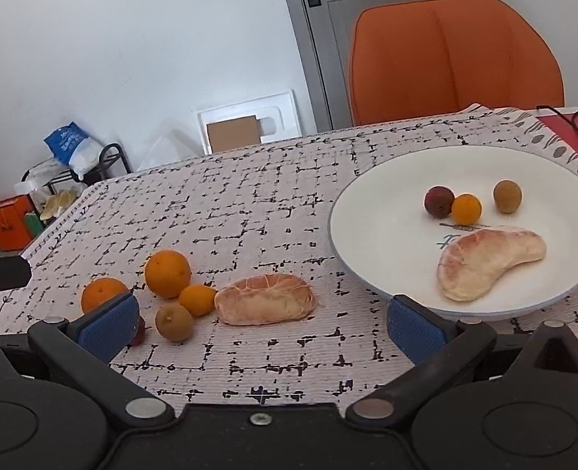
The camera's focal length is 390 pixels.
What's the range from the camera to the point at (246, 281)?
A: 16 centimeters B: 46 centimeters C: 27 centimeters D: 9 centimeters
C
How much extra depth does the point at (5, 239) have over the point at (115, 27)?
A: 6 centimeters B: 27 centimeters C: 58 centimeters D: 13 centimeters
C
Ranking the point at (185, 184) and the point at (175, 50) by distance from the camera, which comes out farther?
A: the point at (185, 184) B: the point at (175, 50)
B
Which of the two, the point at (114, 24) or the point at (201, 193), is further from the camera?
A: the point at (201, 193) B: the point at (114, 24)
B
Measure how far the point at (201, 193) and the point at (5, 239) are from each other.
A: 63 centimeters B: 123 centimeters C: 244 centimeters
C
